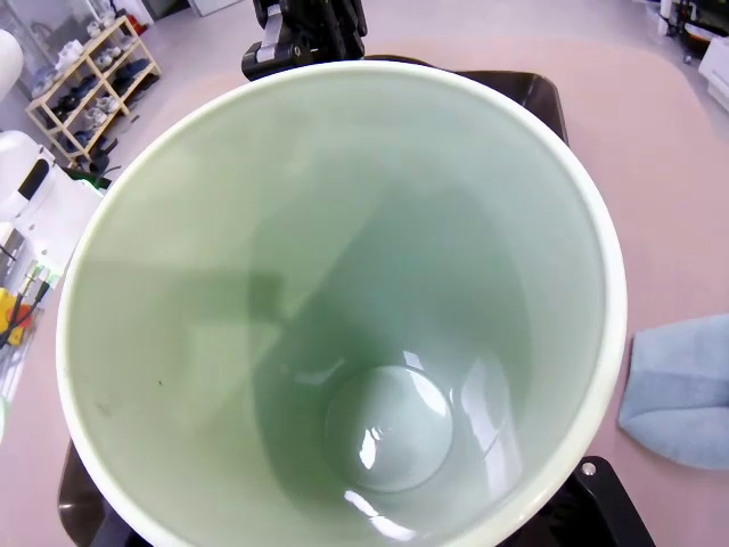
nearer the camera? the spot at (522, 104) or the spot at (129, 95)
The spot at (522, 104).

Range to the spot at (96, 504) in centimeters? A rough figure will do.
20 centimetres.

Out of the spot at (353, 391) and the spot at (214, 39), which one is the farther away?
The spot at (214, 39).

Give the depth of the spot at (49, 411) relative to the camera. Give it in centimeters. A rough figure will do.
26 centimetres.

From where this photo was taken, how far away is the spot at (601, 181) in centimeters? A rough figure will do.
24 centimetres.

